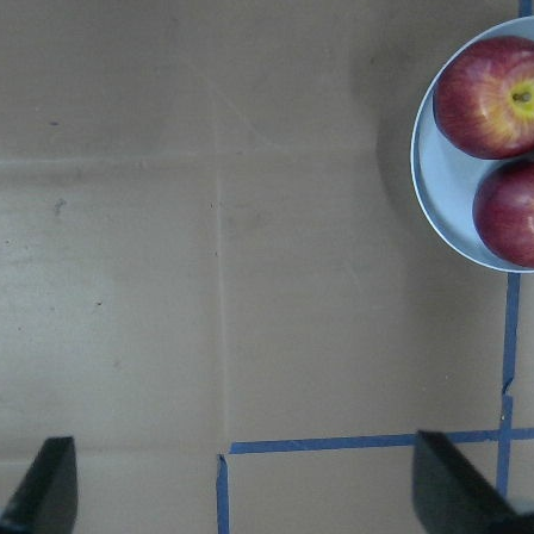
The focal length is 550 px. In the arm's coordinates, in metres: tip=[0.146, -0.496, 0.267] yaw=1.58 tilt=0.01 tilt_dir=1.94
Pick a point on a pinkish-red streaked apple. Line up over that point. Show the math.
Pinkish-red streaked apple: at (527, 199)
Where the gripper would land: (215, 288)
Error right in the image ≈ 0.206 m
Error up in the image ≈ 0.064 m
Image right, in the arm's axes = (cos(yaw), sin(yaw)) = (cos(1.58), sin(1.58)) = (-0.009, 1.000)
Image up, in the arm's axes = (-sin(yaw), cos(yaw)) = (-1.000, -0.009)
Move = error right × image right + error up × image up = 0.206 × (-0.009, 1.000) + 0.064 × (-1.000, -0.009) = (-0.066, 0.205) m
Target = tip + move = (0.146, -0.496) + (-0.066, 0.205) = (0.080, -0.291) m
Distance to move = √((-0.066)² + 0.205²) = 0.215 m
Lined up to begin with (within 0.02 m)? 0.215 ≥ 0.02, so no
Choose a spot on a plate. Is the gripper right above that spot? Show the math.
Plate: at (448, 175)
Where the gripper would land: (215, 288)
Error right in the image ≈ 0.175 m
Error up in the image ≈ 0.082 m
Image right, in the arm's axes = (cos(yaw), sin(yaw)) = (cos(1.58), sin(1.58)) = (-0.009, 1.000)
Image up, in the arm's axes = (-sin(yaw), cos(yaw)) = (-1.000, -0.009)
Move = error right × image right + error up × image up = 0.175 × (-0.009, 1.000) + 0.082 × (-1.000, -0.009) = (-0.084, 0.174) m
Target = tip + move = (0.146, -0.496) + (-0.084, 0.174) = (0.062, -0.322) m
Distance to move = √((-0.084)² + 0.174²) = 0.193 m
Lined up (within 0.02 m)? 0.193 ≥ 0.02, so no
